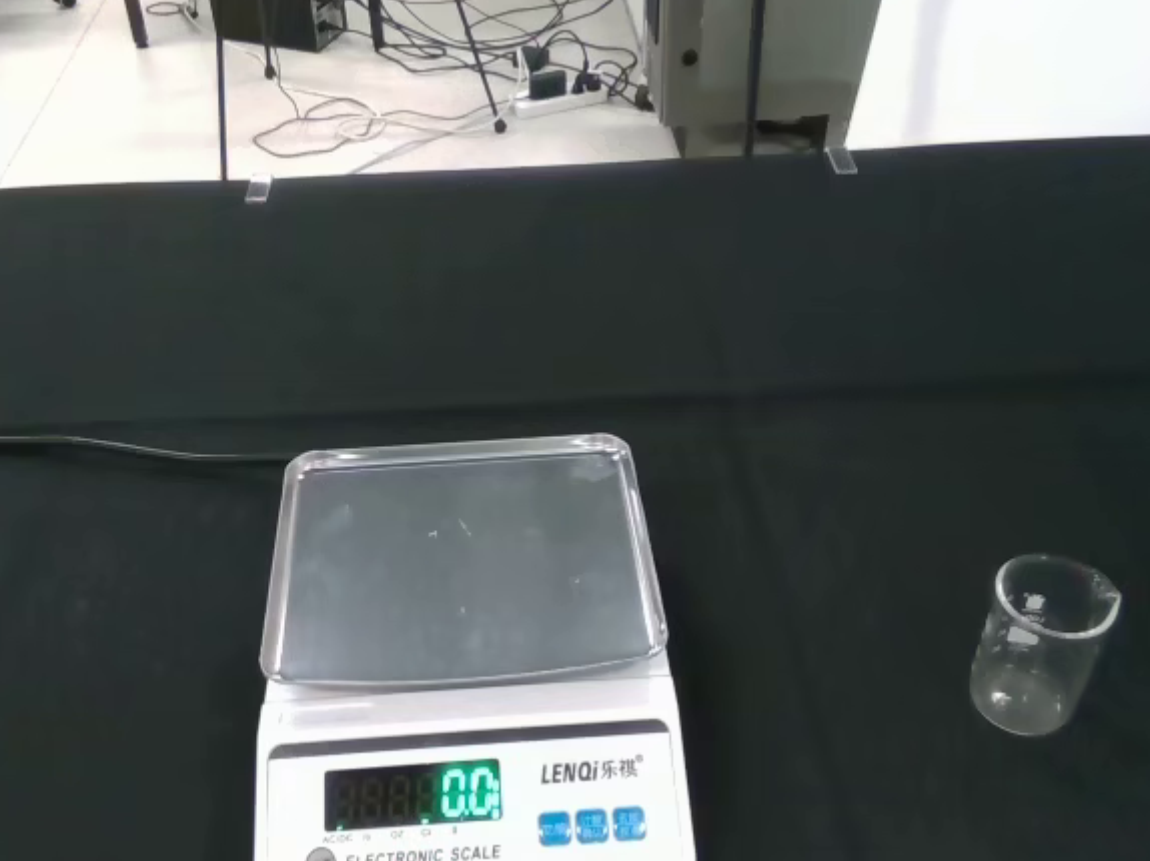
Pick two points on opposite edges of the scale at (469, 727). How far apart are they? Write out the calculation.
True size ≈ 18.2 cm
Edges: (268, 690), (668, 662)
Size in pixels = √((668 - 268)² + (690 - 662)²) = 401 px
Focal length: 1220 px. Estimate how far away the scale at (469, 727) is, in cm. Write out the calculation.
Distance = focal length × true size / size in pixels = 1220 × 18.2 / 401 = 55.4 cm
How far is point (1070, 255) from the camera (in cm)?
93.9
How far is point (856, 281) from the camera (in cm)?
91.5
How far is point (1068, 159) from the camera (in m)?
1.058
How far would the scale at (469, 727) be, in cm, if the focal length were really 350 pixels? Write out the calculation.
Distance = focal length × true size / size in pixels = 350 × 18.2 / 401 = 15.9 cm
